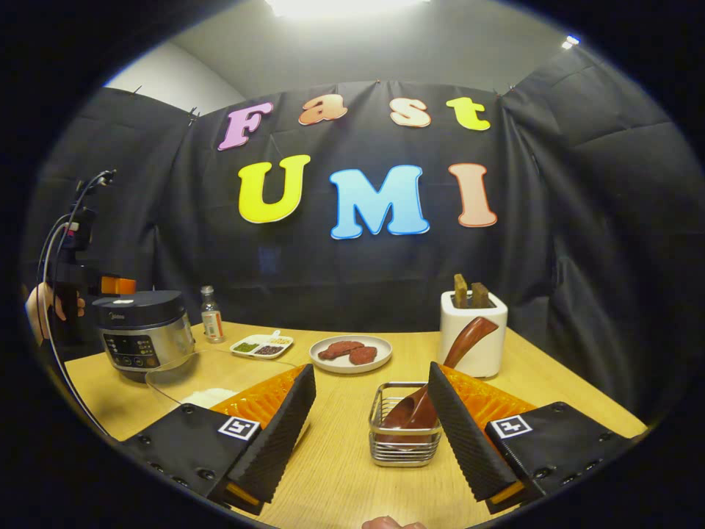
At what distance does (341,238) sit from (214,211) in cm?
59.0

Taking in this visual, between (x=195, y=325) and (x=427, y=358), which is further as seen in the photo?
(x=195, y=325)

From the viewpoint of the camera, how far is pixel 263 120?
890 mm

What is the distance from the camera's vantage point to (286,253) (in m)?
0.869

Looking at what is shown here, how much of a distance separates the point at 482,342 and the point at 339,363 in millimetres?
316

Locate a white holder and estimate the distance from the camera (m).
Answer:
(487, 360), 0.345 m

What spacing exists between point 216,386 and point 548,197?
50.71 inches

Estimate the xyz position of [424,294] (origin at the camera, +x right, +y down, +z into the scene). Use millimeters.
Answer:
(262, 123, 820)

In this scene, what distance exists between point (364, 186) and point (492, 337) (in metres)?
0.732

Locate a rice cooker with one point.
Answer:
(142, 334)

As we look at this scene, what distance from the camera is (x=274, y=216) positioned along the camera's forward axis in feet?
2.819

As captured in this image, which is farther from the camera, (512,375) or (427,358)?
(427,358)

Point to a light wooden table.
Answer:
(340, 455)

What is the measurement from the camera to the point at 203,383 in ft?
1.149

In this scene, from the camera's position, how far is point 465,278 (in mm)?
809

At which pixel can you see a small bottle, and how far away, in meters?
(211,316), 0.626 meters

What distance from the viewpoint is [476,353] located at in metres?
0.351

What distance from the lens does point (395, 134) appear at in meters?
0.857

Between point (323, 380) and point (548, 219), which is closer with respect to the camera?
point (323, 380)

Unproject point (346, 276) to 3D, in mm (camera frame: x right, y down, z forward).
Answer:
(-20, 50, 848)

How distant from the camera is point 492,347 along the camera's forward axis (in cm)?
34.2
